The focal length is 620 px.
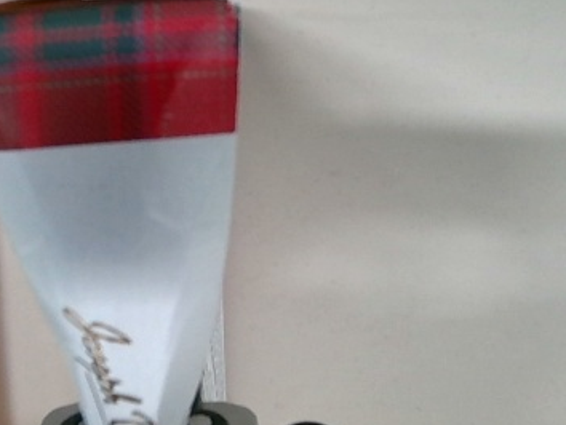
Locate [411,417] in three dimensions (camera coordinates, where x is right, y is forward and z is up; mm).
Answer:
(45, 233, -73)

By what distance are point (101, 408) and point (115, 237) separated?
2.9 centimetres

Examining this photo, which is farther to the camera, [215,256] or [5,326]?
[5,326]

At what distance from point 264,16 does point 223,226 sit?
107 millimetres

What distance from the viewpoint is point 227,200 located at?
109 mm

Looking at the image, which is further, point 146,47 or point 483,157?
point 483,157

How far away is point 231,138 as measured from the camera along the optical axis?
106 mm

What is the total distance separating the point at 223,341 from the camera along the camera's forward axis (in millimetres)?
216

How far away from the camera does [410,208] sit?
21.5 centimetres

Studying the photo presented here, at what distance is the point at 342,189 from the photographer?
0.690ft

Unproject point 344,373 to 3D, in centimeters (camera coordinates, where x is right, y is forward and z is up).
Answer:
(2.1, 22.5, -5.6)

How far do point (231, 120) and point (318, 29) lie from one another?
10.5cm

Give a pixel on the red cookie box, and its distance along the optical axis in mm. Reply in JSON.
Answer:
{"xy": [98, 149], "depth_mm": 94}

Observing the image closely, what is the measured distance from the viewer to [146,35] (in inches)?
3.71

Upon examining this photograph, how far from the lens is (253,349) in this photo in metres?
0.22

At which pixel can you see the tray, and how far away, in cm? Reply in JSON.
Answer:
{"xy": [451, 182], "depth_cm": 21.5}

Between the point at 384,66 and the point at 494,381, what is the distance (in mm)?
118

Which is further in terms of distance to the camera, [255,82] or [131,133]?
[255,82]

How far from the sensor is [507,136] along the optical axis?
8.43 inches
